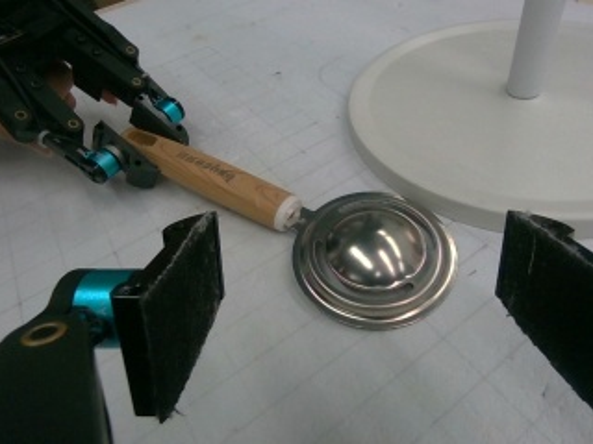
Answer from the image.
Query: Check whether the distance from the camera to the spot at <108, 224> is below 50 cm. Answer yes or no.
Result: yes
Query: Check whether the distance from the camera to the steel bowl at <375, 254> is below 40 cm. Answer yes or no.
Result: yes
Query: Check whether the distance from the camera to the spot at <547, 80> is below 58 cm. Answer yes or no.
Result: yes
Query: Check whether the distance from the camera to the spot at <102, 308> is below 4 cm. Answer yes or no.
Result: no
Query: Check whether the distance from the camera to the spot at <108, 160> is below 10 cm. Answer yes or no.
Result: no
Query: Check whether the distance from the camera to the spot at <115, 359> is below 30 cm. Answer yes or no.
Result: yes
